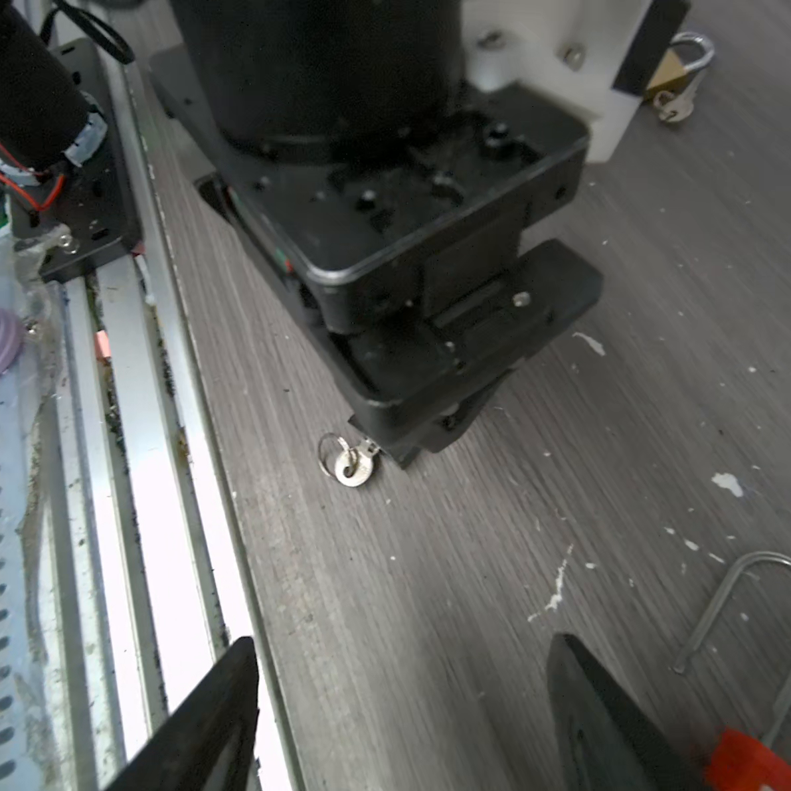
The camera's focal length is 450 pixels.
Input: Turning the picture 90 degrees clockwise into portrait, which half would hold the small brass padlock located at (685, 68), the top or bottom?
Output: bottom
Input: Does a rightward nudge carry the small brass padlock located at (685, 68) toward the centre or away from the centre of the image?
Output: away from the centre
